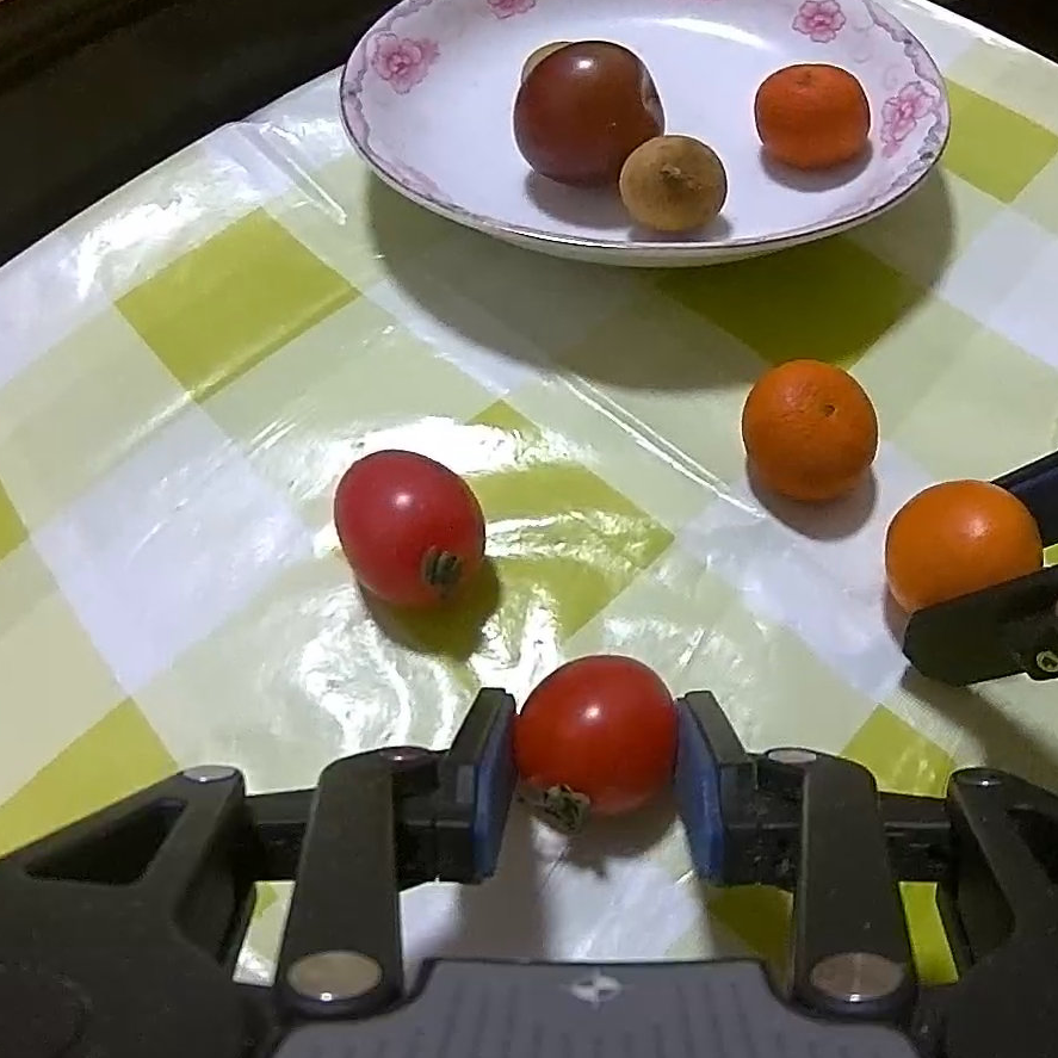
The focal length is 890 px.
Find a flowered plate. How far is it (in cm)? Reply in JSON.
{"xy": [716, 19], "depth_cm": 29.5}
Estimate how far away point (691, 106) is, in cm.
27.4
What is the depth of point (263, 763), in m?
0.166
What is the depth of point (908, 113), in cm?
24.4
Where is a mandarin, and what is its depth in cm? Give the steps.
Location: (809, 424)
Edge pixels: (810, 360), (810, 500)
Apparent size = 500 - 360 = 140 px
Actual size ~ 3.1 cm
Depth = focal length * actual size / apparent size = 890 * 3.1 / 140 = 19.7 cm
